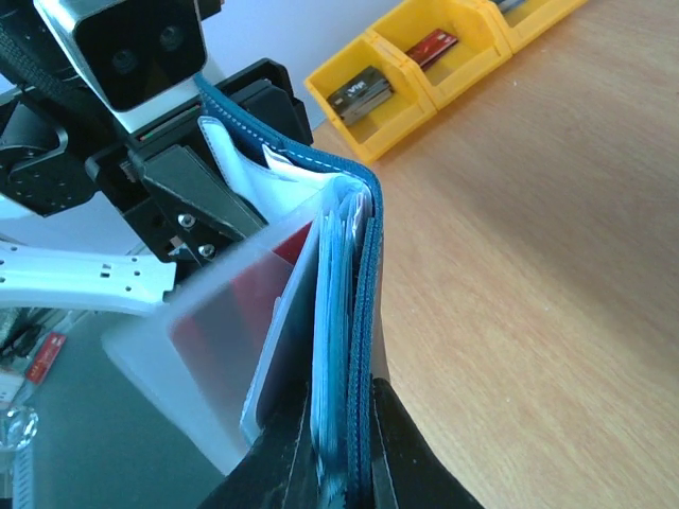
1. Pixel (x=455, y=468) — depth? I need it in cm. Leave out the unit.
38.5
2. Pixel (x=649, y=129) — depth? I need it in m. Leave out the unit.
0.445
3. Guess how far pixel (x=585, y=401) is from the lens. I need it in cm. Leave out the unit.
36.3
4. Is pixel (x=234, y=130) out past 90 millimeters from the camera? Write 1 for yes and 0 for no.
1
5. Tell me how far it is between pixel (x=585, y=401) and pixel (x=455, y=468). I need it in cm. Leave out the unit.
13.0
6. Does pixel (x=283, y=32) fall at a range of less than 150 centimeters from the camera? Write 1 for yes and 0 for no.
1
